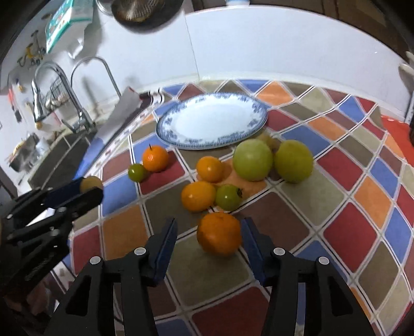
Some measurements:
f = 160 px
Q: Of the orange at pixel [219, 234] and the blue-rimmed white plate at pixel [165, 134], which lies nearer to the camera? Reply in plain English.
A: Between the orange at pixel [219, 234] and the blue-rimmed white plate at pixel [165, 134], the lens is nearest to the orange.
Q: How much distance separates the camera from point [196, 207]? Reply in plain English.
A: Looking through the camera, point [196, 207] is about 163mm away.
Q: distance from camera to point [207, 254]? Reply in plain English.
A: Along the camera's viewing axis, point [207, 254] is 146mm out.
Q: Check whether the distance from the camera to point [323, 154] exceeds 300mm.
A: No.
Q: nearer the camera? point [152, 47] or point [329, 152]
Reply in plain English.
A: Depth-wise, of point [152, 47] and point [329, 152], the nearer is point [329, 152].
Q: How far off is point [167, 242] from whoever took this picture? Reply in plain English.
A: Looking through the camera, point [167, 242] is about 89mm away.
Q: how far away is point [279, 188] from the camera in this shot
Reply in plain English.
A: From the viewpoint of this photo, point [279, 188] is 177mm away.
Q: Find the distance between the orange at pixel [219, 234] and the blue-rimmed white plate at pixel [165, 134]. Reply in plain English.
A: The vector from the orange at pixel [219, 234] to the blue-rimmed white plate at pixel [165, 134] has a length of 216mm.
